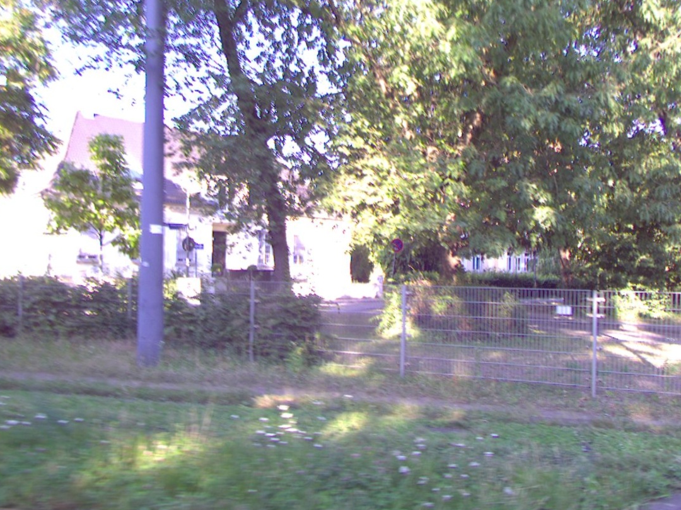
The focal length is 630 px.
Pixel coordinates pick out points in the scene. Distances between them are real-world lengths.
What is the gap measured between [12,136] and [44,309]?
10347 mm

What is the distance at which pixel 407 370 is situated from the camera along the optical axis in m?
8.93

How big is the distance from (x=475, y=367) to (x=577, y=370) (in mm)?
1470

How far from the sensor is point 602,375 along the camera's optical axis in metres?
8.50

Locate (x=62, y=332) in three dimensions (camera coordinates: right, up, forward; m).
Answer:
(-4.72, -1.27, 10.46)

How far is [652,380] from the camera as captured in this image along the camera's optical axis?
864cm

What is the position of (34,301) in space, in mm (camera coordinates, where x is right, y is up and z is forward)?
(-5886, -859, 11896)

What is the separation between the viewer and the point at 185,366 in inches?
342

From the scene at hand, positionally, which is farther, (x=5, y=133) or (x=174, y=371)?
(x=5, y=133)

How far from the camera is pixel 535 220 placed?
11.5 m

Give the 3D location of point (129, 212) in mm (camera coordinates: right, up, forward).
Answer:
(-7478, 1454, 22076)

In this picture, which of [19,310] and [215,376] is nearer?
[215,376]

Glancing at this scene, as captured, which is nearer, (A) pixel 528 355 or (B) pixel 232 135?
(B) pixel 232 135

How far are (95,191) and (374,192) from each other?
47.4ft

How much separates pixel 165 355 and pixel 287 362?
6.25 ft

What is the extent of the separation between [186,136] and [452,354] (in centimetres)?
558

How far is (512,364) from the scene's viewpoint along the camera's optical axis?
32.4 ft

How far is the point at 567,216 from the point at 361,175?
4667 mm

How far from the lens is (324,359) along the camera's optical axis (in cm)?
1003

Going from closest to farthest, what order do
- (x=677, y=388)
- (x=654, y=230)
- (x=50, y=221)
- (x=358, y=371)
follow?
1. (x=677, y=388)
2. (x=358, y=371)
3. (x=50, y=221)
4. (x=654, y=230)

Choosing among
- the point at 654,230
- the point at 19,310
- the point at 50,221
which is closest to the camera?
the point at 19,310

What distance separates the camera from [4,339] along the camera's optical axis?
38.9 feet

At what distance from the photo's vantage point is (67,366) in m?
9.04
